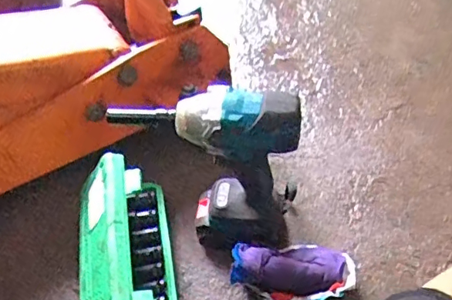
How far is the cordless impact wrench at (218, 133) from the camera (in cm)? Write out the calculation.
Edges: (105, 118), (301, 118)
Real size across the view ≈ 23.7 cm
Size in the image = 301 − 105 = 196 px
Focal length ≈ 520 px
Distance from the camera = focal length × real size ÷ size in the image = 520 × 23.7 ÷ 196 = 62.9 cm
